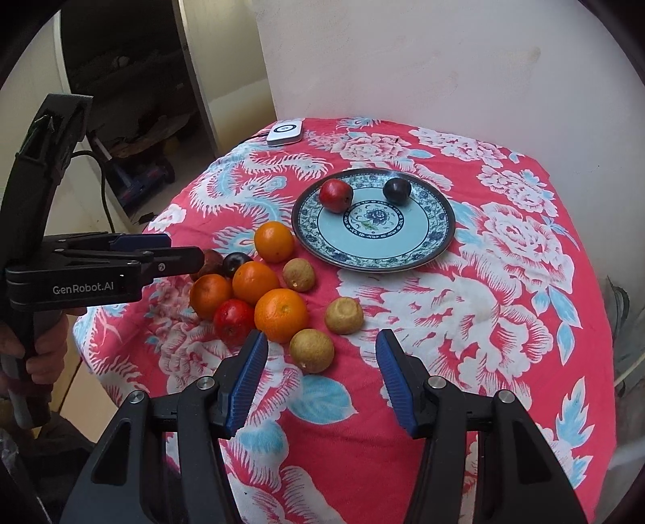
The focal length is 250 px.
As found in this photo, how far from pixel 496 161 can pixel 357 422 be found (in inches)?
16.04

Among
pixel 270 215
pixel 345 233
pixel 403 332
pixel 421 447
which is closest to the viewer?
pixel 421 447

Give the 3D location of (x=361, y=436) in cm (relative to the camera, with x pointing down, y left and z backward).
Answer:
(9.2, -2.1, -11.5)

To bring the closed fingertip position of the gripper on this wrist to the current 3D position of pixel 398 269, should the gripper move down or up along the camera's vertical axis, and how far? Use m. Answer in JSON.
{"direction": "up", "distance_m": 0.038}

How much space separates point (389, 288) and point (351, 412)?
0.297ft

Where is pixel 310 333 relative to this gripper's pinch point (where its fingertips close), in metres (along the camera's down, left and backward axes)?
(-0.001, 0.008, -0.007)

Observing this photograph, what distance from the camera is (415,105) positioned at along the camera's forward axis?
0.353 metres

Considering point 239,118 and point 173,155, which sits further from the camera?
point 173,155

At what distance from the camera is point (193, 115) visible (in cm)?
218.2

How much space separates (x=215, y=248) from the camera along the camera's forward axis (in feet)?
0.748

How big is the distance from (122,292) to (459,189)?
0.320 metres

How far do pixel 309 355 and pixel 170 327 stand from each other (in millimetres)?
126

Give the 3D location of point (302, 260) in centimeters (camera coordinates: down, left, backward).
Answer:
(-0.8, 1.5, -17.7)

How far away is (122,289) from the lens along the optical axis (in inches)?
3.48

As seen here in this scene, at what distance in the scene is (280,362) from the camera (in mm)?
148

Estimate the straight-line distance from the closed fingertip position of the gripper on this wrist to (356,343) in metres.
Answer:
0.031

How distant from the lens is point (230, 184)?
30.7cm

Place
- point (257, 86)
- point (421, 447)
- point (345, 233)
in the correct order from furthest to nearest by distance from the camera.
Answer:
point (257, 86) > point (345, 233) > point (421, 447)

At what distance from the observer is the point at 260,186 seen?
29.2 centimetres

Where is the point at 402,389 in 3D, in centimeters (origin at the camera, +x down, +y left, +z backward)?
(4.2, -2.8, -7.8)

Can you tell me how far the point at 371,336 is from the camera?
0.509ft

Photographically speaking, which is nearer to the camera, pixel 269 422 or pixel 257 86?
pixel 269 422

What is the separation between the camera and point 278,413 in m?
0.128

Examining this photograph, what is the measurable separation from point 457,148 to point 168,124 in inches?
120.10

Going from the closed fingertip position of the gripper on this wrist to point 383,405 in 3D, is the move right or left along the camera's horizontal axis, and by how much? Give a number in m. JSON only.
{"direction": "right", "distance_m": 0.034}

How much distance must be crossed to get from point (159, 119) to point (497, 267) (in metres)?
3.615

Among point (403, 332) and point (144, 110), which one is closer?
point (403, 332)
